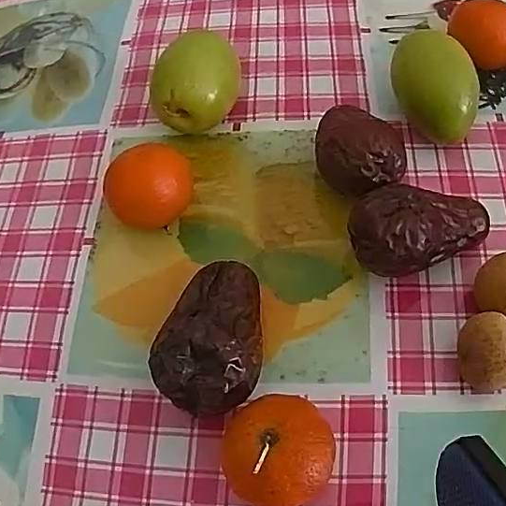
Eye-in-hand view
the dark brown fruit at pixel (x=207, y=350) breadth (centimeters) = 3.5
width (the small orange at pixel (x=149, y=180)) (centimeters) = 3.5
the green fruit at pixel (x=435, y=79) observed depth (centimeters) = 21.2
